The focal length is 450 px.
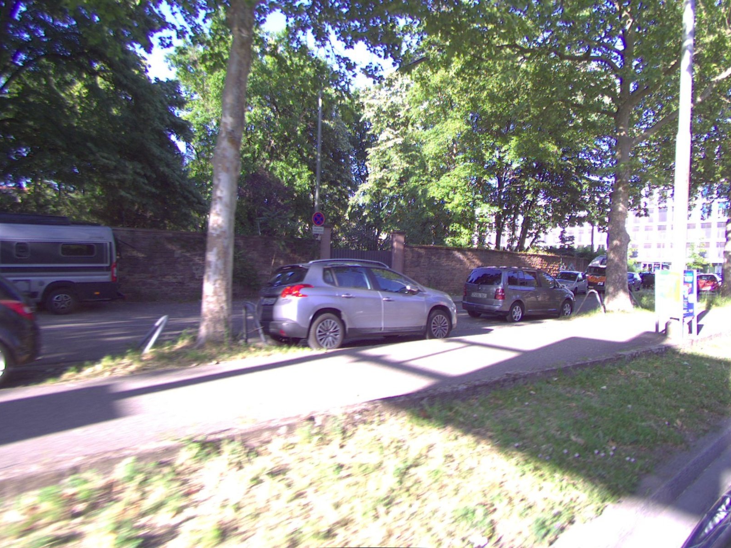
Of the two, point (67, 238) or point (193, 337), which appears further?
point (67, 238)

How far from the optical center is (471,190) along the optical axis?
27.8m

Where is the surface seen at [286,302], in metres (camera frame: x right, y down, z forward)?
(-1.24, 0.42, 7.16)

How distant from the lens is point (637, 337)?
26.8ft

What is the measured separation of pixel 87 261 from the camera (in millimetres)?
13356

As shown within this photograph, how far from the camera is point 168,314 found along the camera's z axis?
666cm

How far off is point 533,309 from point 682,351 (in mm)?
6546

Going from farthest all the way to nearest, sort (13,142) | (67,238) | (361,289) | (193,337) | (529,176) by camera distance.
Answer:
1. (529,176)
2. (13,142)
3. (67,238)
4. (361,289)
5. (193,337)

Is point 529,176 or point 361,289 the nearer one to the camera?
point 361,289

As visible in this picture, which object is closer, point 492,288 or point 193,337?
point 193,337

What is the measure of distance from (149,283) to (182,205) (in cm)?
586

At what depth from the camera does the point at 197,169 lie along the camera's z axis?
48.9m

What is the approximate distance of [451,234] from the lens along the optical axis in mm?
28065

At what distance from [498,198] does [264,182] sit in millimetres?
15872

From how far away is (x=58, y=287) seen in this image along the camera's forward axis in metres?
13.0

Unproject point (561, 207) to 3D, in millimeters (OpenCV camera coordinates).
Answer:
(13732, -4455, 31417)

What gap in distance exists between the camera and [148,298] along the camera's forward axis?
54.3 ft

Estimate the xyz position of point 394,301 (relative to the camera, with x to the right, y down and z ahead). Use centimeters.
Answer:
(53, 48, 820)

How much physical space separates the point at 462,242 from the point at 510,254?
3.54 metres

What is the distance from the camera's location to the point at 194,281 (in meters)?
17.5

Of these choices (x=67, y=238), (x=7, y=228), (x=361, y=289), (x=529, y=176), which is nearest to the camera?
(x=361, y=289)

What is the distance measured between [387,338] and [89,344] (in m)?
5.48

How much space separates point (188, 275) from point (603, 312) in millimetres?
14356
